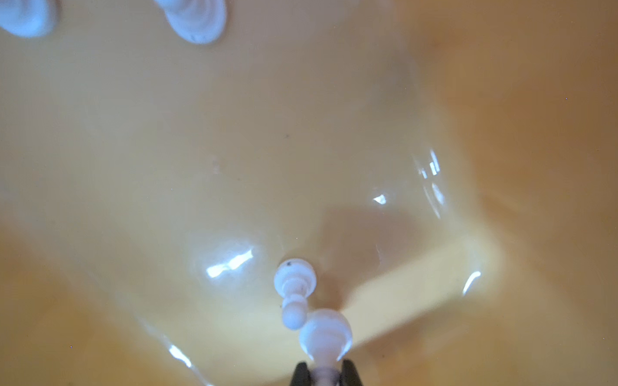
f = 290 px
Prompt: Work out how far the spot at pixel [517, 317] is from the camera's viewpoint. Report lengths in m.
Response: 0.10 m.

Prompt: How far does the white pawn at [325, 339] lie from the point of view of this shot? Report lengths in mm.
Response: 97 mm.

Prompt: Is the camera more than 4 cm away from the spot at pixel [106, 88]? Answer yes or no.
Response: Yes.

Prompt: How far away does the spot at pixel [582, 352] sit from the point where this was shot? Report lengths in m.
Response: 0.08 m.

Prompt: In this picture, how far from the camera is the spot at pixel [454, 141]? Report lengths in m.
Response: 0.09 m.

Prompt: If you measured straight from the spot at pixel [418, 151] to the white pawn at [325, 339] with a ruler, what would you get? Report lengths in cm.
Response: 7 cm.

